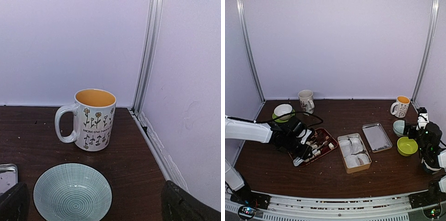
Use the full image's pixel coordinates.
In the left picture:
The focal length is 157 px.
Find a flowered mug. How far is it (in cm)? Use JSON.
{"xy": [92, 119], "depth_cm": 29.5}
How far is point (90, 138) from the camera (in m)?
0.320
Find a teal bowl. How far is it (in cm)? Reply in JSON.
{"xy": [72, 193], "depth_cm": 23.1}
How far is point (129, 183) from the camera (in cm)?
27.6
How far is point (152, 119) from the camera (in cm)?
48.9
